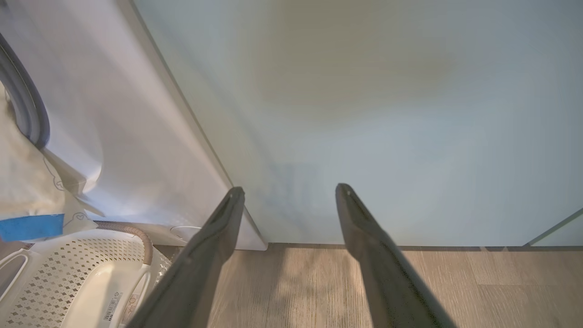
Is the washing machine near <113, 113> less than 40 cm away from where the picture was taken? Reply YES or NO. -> YES
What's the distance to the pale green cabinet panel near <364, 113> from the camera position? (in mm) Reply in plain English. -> From the viewpoint of this photo, the pale green cabinet panel near <364, 113> is 165 mm away.
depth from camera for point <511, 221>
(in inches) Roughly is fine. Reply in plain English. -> From the viewpoint of this photo, point <511, 221> is 11 in away.
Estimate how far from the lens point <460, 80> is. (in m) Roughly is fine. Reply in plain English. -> Point <460, 80> sits 0.14 m from the camera.
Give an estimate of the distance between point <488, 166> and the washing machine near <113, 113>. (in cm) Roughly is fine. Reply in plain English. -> In the real scene, point <488, 166> and the washing machine near <113, 113> are separated by 34 cm, point to point.
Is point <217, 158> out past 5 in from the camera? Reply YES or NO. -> YES
